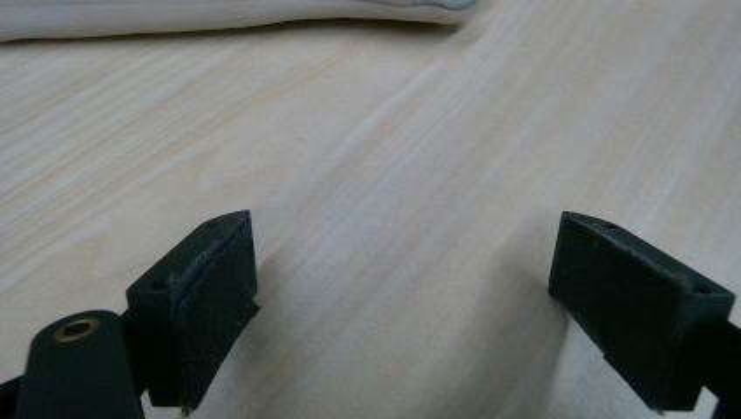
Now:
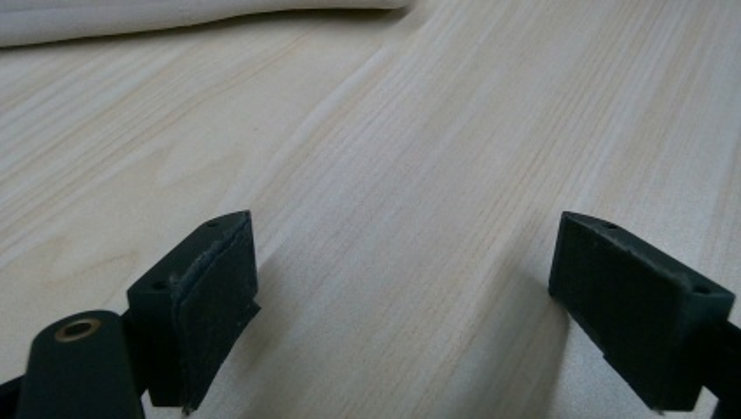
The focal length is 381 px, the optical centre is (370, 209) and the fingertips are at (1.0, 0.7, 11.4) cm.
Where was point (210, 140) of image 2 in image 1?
[254, 147]
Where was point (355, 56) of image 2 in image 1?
[405, 70]
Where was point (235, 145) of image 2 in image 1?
[278, 154]
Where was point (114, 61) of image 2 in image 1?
[164, 59]
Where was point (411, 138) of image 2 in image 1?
[458, 160]
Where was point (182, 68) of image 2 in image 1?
[230, 71]
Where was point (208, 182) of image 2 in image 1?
[250, 190]
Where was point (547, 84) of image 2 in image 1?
[605, 114]
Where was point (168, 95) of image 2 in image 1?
[215, 97]
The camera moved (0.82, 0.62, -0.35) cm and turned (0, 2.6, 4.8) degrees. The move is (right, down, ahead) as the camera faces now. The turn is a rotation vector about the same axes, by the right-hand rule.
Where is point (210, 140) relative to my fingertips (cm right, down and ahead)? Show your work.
Match in image 1: (254, 147)
Lens distortion: small
Corrected for the turn = (254, 147) rotated by (0, -2.6, -4.8) degrees = (230, 157)
Shift in x = 230 - 210 = 20 px
Pixels from centre = 230 - 370 = -140 px
Depth = (focal length * move right - pixels from centre * move ahead) / shift = (381 * 0.82 - (-140) * (-0.35)) / 20 = (312.42 - 49) / 20 = 263.42 / 20 = 13.2 cm
Right of the camera = (x - centre x) * depth / focal length = (210 - 370) * 13.2 / 381 = -5.5 cm
Down from the camera = (y - centre y) * depth / focal length = (140 - 209) * 13.2 / 381 = -2.4 cm
Offset = (right, down, depth) - fingertips = (-5.5, -2.4, 13.2) - (1.0, 0.7, 11.4) = (-6.5, -3.1, 1.8) cm
Between the fingers? no
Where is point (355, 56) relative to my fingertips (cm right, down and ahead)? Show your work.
Match in image 1: (405, 70)
Lens distortion: small
Corrected for the turn = (405, 70) rotated by (0, -2.6, -4.8) degrees = (376, 69)
Shift in x = 376 - 355 = 21 px
Pixels from centre = 376 - 370 = 6 px
Depth = (focal length * move right - pixels from centre * move ahead) / shift = (381 * 0.82 - 6 * (-0.35)) / 21 = (312.42 - (-2.1)) / 21 = 314.52 / 21 = 15.0 cm
Right of the camera = (x - centre x) * depth / focal length = (355 - 370) * 15.0 / 381 = -0.6 cm
Down from the camera = (y - centre y) * depth / focal length = (56 - 209) * 15.0 / 381 = -6.0 cm
Offset = (right, down, depth) - fingertips = (-0.6, -6.0, 15.0) - (1.0, 0.7, 11.4) = (-1.6, -6.7, 3.6) cm
Between the fingers? no
